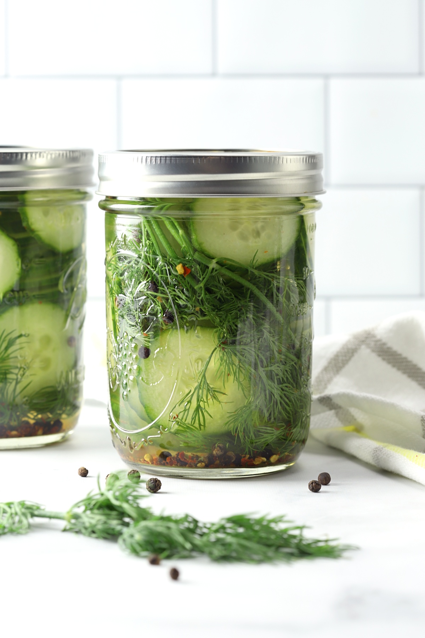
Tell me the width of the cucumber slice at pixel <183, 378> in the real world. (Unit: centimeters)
4.4 centimeters
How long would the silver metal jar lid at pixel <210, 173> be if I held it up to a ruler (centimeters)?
8.7 centimeters
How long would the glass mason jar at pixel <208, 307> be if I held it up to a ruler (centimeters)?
13.0 centimeters
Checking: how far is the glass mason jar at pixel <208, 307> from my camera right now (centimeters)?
46.1 centimeters
